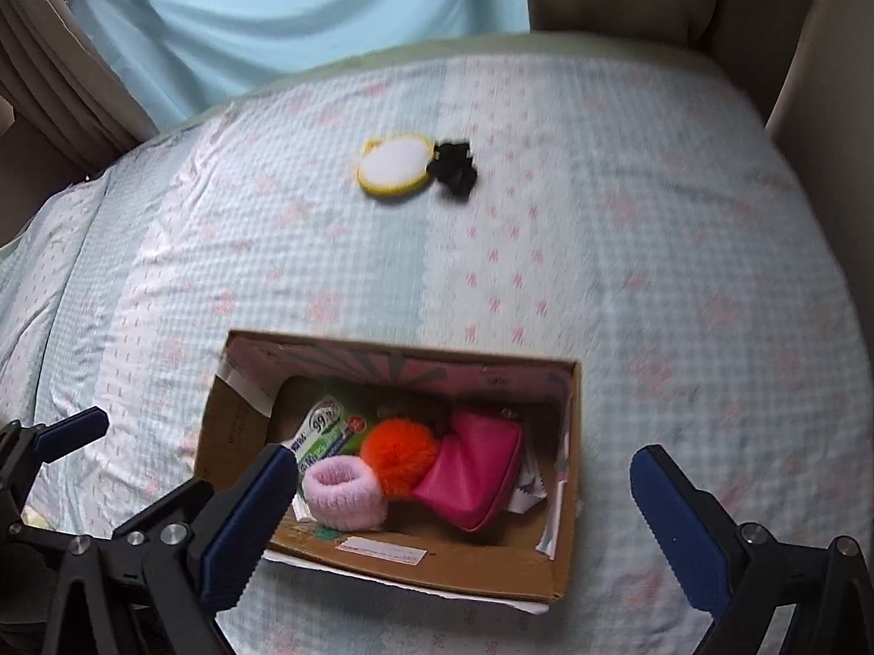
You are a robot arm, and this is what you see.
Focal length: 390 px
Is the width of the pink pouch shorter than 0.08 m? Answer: yes
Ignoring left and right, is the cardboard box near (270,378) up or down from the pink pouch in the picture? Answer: up
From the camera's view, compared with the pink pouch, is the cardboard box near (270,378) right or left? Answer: left
